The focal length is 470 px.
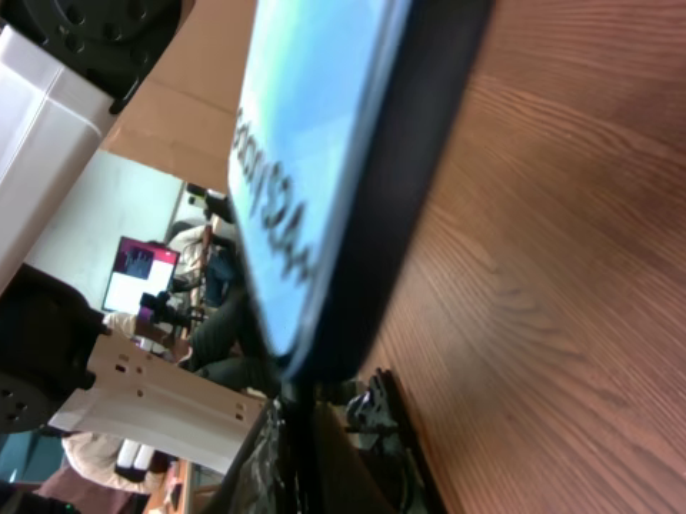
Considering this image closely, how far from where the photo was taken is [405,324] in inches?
23.94

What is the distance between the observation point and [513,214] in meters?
0.49

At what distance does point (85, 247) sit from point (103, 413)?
137.75 inches

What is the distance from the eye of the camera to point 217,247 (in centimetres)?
346.0

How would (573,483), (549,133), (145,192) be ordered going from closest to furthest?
(573,483) → (549,133) → (145,192)

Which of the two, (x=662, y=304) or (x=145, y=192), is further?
(x=145, y=192)

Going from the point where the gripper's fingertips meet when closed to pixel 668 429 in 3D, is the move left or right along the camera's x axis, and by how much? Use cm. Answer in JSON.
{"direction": "right", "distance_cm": 21.1}

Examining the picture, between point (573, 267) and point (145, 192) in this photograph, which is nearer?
point (573, 267)

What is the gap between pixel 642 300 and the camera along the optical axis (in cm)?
34.2

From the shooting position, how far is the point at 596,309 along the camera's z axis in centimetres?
37.3

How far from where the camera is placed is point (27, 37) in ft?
0.61

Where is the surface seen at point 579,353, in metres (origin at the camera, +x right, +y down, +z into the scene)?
(0.183, 0.075, 0.374)

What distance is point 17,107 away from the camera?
7.83 inches

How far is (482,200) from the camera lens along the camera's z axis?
539 mm

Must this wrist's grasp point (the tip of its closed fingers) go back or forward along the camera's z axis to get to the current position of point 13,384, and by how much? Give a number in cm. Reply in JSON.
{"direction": "forward", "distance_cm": 17.4}

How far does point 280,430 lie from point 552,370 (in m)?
0.37

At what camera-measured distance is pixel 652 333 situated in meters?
0.33

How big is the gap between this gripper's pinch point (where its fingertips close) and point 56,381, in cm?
26.4

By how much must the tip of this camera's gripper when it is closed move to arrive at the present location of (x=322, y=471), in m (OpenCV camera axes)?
(0.004, -0.004, -0.029)

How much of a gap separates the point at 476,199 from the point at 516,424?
254mm

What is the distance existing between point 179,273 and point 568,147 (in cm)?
256.9

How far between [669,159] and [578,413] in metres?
0.20

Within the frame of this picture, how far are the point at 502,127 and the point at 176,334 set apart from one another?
1.97 metres

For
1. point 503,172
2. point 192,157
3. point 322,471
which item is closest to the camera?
point 322,471

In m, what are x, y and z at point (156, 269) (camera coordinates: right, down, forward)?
(-1.070, 0.069, 2.582)

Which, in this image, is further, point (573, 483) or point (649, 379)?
point (573, 483)

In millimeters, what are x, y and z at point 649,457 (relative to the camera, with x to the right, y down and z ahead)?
(195, 128, 309)
